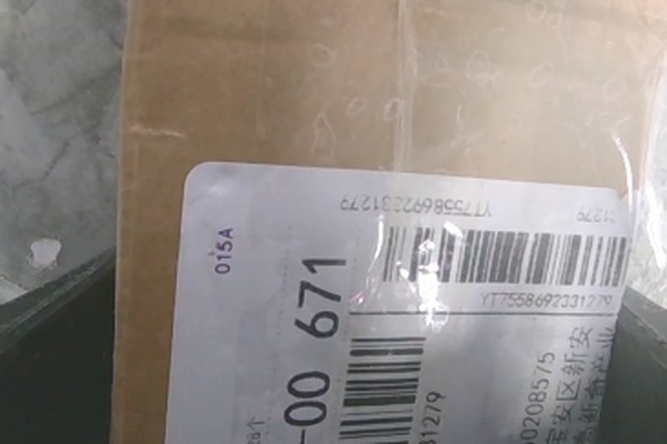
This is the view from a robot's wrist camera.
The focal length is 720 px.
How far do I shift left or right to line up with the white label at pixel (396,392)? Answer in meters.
0.009 right
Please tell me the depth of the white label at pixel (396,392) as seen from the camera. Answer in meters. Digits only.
0.098
